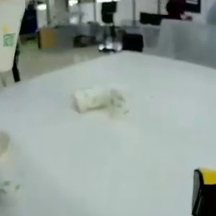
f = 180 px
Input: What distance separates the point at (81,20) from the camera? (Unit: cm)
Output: approximately 522 cm
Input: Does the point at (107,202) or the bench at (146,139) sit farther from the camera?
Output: the bench at (146,139)
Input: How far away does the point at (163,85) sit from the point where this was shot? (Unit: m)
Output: approximately 0.65 m
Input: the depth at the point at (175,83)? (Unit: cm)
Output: approximately 68 cm
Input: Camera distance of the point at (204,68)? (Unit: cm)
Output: approximately 91 cm
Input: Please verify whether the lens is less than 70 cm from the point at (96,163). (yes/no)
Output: yes
